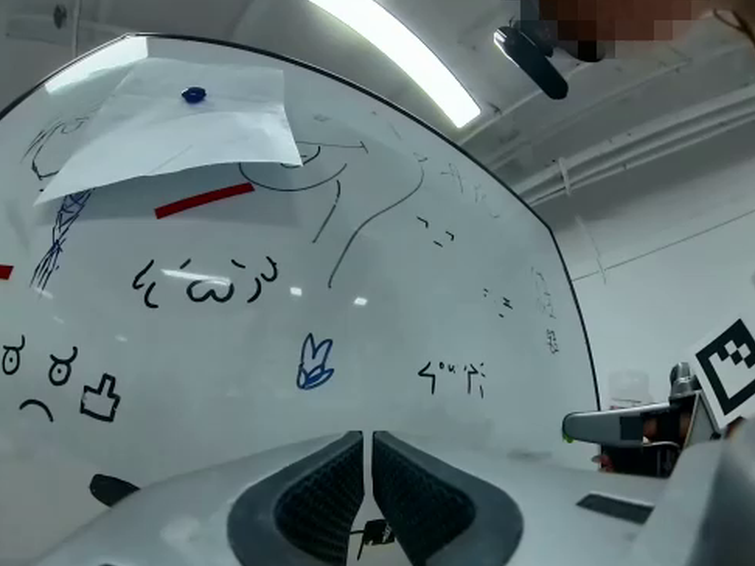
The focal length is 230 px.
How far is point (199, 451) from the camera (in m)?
0.10
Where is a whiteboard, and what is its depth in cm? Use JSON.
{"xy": [142, 331], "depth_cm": 10.9}
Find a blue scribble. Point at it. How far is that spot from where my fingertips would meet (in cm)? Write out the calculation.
Where the fingertips would meet: pixel (375, 426), depth ≈ 11.0 cm
Blue scribble: pixel (314, 372), depth ≈ 15.0 cm
Forward = object depth − fingertip depth = 15.0 − 11.0 = 4.0 cm
Right of the fingertips ≈ -3.8 cm
Down from the fingertips ≈ -1.8 cm
Total distance = √(forward² + right² + down²) = √(4.0² + (-3.8)² + (-1.8)²) = 5.8 cm
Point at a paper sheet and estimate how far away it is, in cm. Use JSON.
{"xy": [221, 120], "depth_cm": 17.7}
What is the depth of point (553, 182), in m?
1.45
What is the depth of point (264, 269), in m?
0.16
